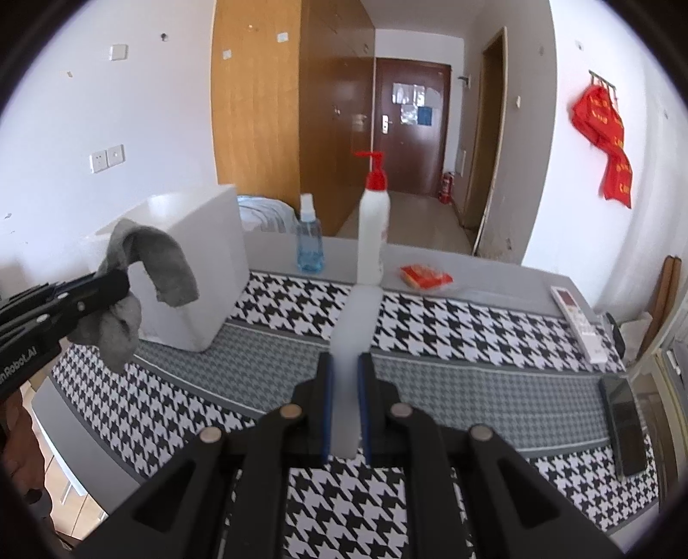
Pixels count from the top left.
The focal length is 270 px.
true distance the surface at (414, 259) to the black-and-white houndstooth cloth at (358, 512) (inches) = 16
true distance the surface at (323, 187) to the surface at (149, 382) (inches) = 68
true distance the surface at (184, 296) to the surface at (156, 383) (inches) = 7
